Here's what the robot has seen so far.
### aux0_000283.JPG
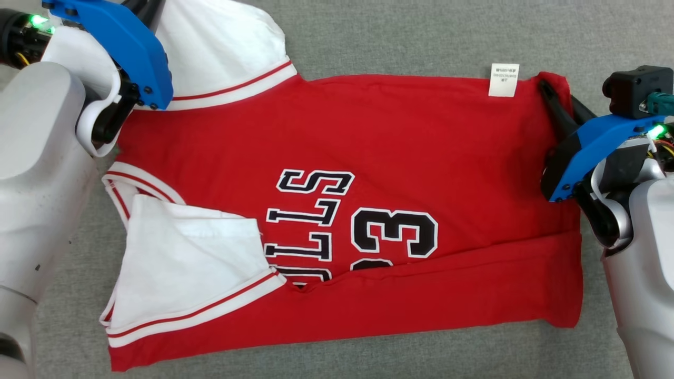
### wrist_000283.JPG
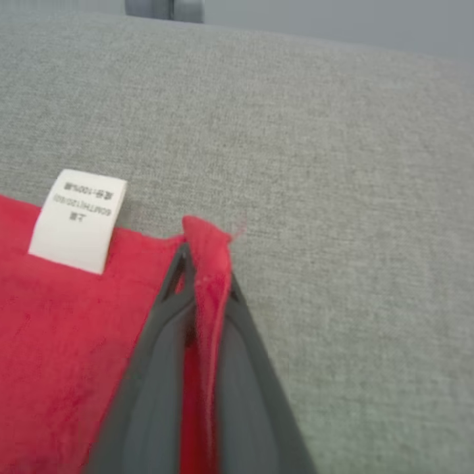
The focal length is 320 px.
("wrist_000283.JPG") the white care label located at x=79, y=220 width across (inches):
0.9
